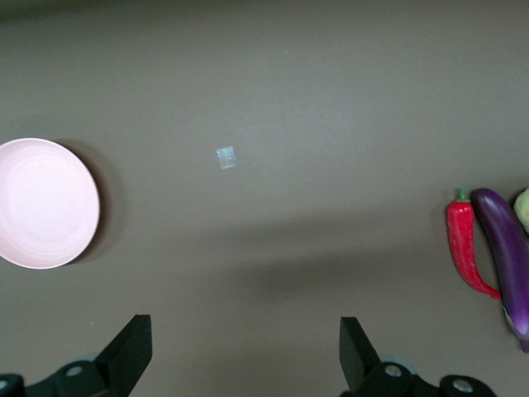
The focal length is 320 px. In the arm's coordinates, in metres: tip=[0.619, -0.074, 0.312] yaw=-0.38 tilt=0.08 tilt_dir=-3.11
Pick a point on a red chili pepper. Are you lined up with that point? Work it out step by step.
Red chili pepper: pixel (459, 212)
Where the gripper would land: (276, 217)
Gap right in the image: about 0.256 m
Gap up in the image: about 0.007 m
Image right, in the arm's axes = (cos(yaw), sin(yaw)) = (cos(-0.38), sin(-0.38)) = (0.929, -0.371)
Image up, in the arm's axes = (-sin(yaw), cos(yaw)) = (0.371, 0.929)
Move = gap right * image right + gap up * image up = 0.256 * (0.929, -0.371) + 0.007 * (0.371, 0.929) = (0.240, -0.088) m
Target = tip + move = (0.619, -0.074) + (0.240, -0.088) = (0.859, -0.162) m
Distance to move = sqrt(0.240^2 + (-0.088)^2) = 0.256 m
Lined up (within 0.02 m)? 0.256 >= 0.02, so no
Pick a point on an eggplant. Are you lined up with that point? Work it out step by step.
Eggplant: pixel (500, 223)
Where the gripper would land: (276, 217)
Gap right in the image: about 0.308 m
Gap up in the image: about -0.007 m
Image right, in the arm's axes = (cos(yaw), sin(yaw)) = (cos(-0.38), sin(-0.38)) = (0.929, -0.371)
Image up, in the arm's axes = (-sin(yaw), cos(yaw)) = (0.371, 0.929)
Move = gap right * image right + gap up * image up = 0.308 * (0.929, -0.371) + (-0.007) * (0.371, 0.929) = (0.284, -0.121) m
Target = tip + move = (0.619, -0.074) + (0.284, -0.121) = (0.903, -0.195) m
Distance to move = sqrt(0.284^2 + (-0.121)^2) = 0.309 m
Lined up (within 0.02 m)? 0.309 >= 0.02, so no
